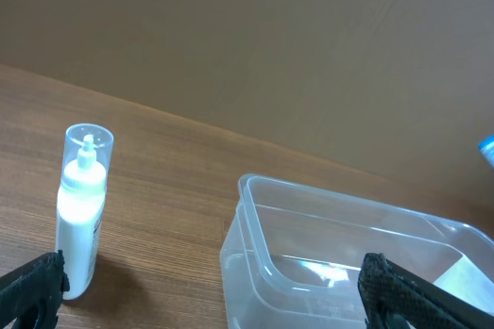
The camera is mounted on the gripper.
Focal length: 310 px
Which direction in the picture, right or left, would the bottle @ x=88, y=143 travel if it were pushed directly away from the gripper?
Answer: Left
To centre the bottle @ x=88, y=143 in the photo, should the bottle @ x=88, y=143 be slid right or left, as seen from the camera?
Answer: Right
